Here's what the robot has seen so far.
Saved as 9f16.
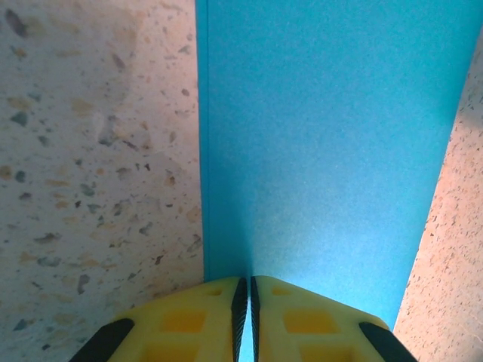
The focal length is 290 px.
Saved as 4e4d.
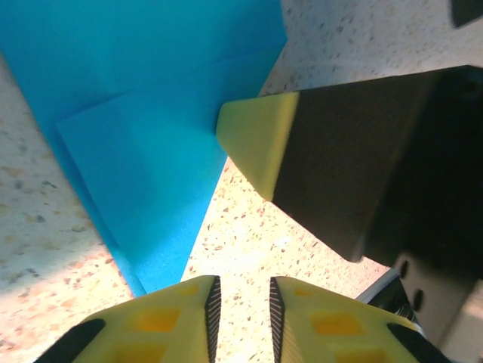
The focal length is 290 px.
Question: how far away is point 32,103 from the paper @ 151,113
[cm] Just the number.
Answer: 3.3

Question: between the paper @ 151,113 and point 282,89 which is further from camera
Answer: point 282,89

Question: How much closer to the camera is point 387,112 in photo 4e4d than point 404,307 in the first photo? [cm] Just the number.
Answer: 9.0

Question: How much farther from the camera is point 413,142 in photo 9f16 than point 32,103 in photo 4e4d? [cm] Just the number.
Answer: 3.6

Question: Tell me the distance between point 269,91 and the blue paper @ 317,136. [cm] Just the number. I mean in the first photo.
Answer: 2.2

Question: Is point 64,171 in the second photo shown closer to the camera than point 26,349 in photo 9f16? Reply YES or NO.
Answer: NO

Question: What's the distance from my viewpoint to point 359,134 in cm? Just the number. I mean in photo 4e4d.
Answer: 8.0

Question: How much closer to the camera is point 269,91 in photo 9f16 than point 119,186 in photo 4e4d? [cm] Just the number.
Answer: 2.7

